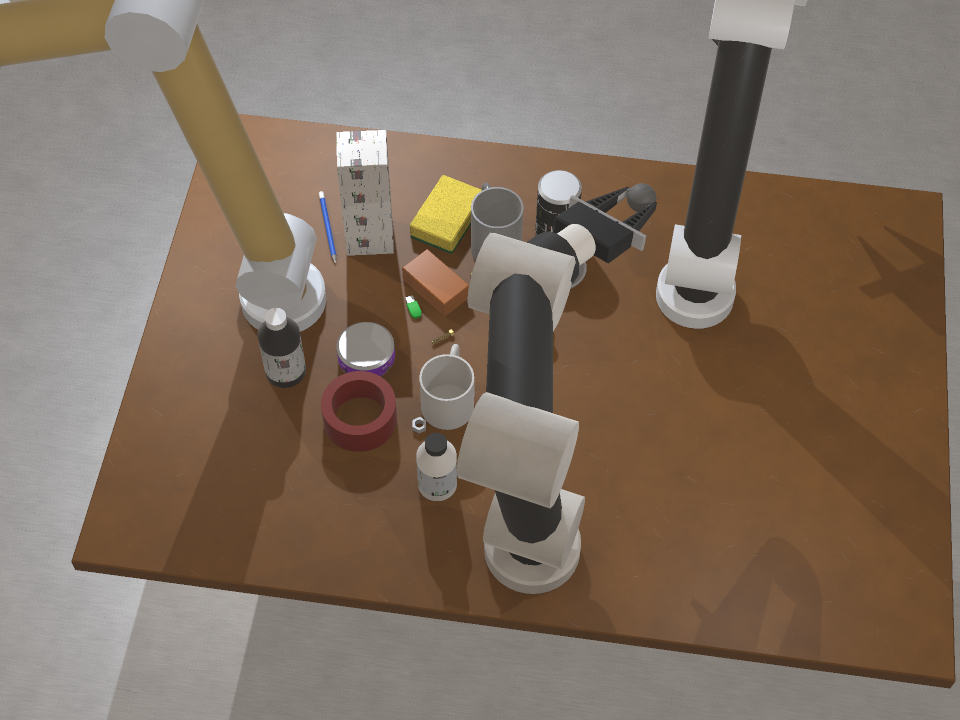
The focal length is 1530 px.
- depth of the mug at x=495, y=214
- about 2.37 m
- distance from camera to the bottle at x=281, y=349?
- about 2.16 m
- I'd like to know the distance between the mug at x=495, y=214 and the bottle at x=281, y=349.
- about 0.42 m
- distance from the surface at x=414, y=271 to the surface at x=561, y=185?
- about 0.26 m
